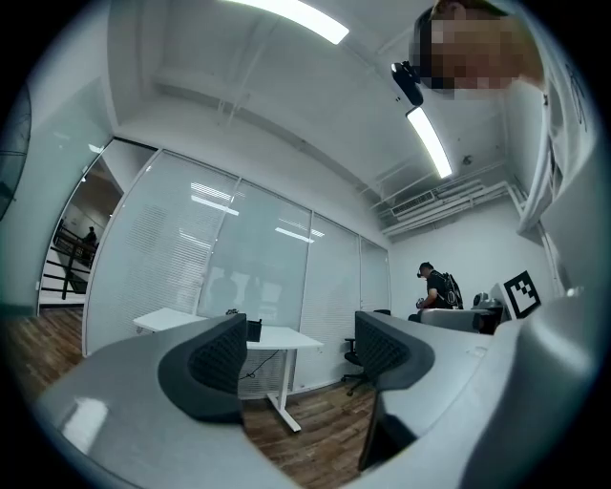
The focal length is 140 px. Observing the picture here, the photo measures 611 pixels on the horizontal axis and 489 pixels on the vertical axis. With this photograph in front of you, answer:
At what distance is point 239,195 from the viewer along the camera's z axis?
1518mm

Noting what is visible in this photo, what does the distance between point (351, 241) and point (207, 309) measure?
7.369 feet

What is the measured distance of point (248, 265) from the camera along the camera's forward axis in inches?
54.81

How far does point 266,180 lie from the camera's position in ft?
5.81

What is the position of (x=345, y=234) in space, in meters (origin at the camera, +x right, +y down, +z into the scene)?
(0.672, -0.164, 2.363)

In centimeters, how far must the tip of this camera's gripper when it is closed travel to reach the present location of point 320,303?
177.6

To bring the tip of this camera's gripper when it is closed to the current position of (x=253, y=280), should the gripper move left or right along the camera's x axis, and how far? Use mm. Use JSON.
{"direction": "left", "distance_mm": 527}

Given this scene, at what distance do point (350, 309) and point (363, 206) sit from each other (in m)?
2.13

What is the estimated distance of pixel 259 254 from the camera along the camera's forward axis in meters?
1.48

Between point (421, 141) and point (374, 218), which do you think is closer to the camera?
point (421, 141)

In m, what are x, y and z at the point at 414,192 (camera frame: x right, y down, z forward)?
(2.508, -1.187, 2.720)

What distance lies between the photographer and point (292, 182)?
2005 millimetres

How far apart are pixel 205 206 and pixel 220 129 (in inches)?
49.96

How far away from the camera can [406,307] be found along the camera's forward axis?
2.48 m

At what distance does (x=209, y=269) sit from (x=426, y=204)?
3.72 meters

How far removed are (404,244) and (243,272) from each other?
135.29 inches

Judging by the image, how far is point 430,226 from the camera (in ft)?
8.86

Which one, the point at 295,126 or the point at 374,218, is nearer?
the point at 295,126

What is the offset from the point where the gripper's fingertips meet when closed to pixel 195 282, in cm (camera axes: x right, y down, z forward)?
(-98.0, 28.4, 96.2)

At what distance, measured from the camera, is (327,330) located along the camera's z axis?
168.9cm

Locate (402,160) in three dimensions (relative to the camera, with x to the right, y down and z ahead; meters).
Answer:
(1.800, -1.545, 2.145)

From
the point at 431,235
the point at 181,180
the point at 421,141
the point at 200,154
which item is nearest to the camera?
the point at 181,180

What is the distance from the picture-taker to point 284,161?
2.03m

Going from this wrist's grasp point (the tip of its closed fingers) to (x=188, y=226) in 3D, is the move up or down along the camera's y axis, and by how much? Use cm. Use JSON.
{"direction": "up", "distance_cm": 21.9}

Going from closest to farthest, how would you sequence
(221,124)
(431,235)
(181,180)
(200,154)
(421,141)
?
(181,180)
(200,154)
(221,124)
(421,141)
(431,235)

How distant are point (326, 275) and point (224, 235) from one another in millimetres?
1329

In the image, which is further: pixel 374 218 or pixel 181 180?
pixel 374 218
